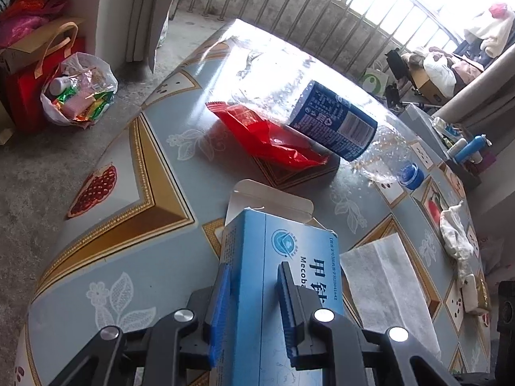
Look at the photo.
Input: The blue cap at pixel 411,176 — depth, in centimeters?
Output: 24.6 centimeters
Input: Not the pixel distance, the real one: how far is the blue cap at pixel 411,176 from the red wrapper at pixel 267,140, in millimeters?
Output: 183 millimeters
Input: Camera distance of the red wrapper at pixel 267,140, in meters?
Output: 0.190 meters
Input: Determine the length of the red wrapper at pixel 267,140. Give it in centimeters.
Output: 9.5 centimeters
